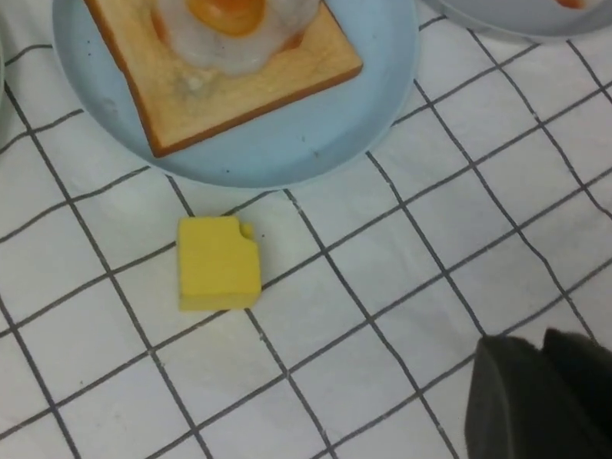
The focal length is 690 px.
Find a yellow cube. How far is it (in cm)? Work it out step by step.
Location: (215, 244)
Opposite edges: (217, 217), (220, 310)
Span in pixels = √((220 - 217)² + (310 - 217)²) = 93 px
Physical span ≈ 4.3 cm
Depth = focal length × physical span / span in pixels = 690 × 4.3 / 93 = 31.9 cm
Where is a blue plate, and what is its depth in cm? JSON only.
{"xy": [304, 138], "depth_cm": 36.0}
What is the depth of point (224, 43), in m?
0.34
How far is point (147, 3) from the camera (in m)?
0.34
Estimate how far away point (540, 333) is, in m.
0.35
